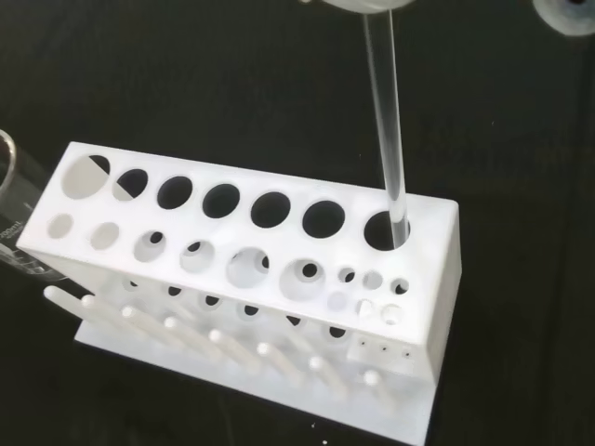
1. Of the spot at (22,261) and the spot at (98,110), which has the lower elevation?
The spot at (98,110)
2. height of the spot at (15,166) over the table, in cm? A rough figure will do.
10 centimetres
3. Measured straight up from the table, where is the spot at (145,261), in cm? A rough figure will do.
9 centimetres
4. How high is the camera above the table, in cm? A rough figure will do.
33 centimetres
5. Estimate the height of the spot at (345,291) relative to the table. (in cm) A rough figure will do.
9 centimetres
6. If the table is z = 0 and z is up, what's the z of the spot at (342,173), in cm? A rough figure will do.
0 centimetres
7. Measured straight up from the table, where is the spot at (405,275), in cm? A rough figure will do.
9 centimetres
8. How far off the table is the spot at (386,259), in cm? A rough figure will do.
9 centimetres
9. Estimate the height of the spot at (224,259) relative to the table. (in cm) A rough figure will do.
9 centimetres
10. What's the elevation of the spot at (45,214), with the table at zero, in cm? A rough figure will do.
9 centimetres
